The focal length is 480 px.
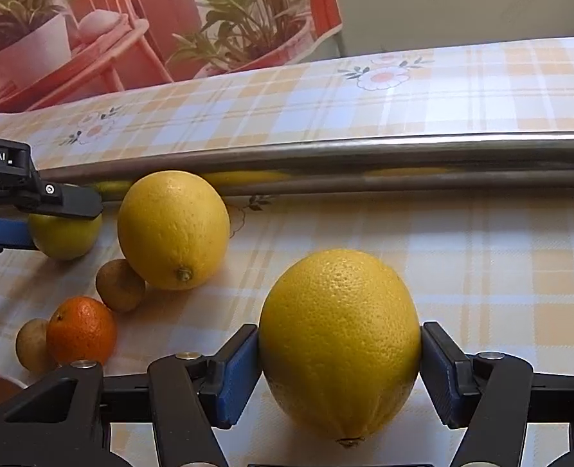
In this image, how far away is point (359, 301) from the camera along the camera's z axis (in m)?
0.12

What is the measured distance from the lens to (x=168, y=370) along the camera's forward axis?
9.2 cm

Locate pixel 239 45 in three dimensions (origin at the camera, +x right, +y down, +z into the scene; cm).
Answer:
(-11.0, -40.5, 98.4)

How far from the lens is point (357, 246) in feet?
0.75

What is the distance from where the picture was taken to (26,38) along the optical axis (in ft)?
2.23

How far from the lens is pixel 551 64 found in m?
0.29

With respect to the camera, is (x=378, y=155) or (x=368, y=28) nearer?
(x=378, y=155)

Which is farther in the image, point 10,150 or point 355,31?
point 355,31

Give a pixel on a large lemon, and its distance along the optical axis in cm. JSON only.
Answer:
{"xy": [340, 345], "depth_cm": 11.3}

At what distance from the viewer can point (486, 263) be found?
0.20 m

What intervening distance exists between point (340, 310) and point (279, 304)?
0.02m

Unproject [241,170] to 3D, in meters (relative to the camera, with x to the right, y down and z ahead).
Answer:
(-0.025, -0.034, 0.262)

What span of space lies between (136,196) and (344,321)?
14.4 cm

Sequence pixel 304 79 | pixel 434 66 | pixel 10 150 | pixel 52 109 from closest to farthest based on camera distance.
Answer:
pixel 10 150 → pixel 434 66 → pixel 304 79 → pixel 52 109

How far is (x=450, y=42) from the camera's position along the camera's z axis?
1.23m

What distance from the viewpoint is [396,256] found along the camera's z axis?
0.22 meters

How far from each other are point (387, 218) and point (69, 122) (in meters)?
0.38

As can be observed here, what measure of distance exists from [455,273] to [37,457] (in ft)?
0.58
